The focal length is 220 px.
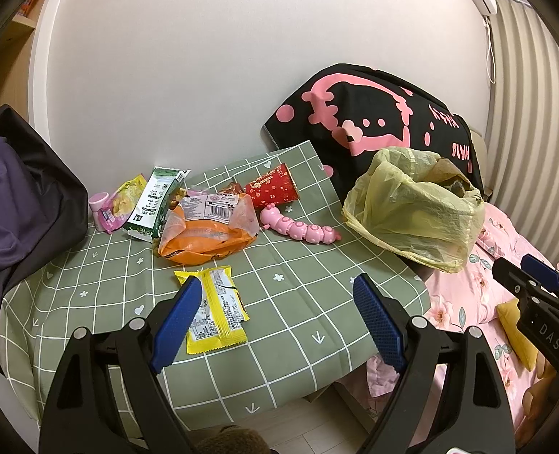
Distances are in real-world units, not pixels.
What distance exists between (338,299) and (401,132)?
1.449 ft

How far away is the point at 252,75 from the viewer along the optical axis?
0.393 metres

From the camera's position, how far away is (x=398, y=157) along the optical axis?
362mm

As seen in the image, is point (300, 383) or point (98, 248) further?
point (98, 248)

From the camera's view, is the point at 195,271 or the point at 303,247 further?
the point at 303,247

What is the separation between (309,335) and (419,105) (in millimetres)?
710

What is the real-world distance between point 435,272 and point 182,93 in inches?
28.78

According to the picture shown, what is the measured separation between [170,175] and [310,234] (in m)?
0.284

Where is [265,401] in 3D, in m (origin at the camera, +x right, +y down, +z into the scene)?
(-0.013, 0.168, 0.164)

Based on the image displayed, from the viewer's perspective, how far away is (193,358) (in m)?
0.185

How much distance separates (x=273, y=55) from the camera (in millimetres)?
383

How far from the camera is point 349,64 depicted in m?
0.447

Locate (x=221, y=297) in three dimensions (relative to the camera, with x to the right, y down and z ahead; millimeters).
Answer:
(-67, 82, 242)

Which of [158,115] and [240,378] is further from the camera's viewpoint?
[158,115]

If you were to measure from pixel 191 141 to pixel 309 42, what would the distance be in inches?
14.52

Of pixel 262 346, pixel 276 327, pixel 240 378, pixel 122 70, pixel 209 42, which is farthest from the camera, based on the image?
pixel 209 42

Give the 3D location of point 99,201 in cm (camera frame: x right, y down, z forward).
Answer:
(-35.0, -4.8, 32.5)

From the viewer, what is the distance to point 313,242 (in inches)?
14.20

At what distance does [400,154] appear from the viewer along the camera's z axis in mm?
361

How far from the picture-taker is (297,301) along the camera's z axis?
26.2 cm

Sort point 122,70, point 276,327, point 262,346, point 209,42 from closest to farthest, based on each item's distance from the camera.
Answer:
1. point 262,346
2. point 276,327
3. point 122,70
4. point 209,42

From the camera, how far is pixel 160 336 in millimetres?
66

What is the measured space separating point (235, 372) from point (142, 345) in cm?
15.5
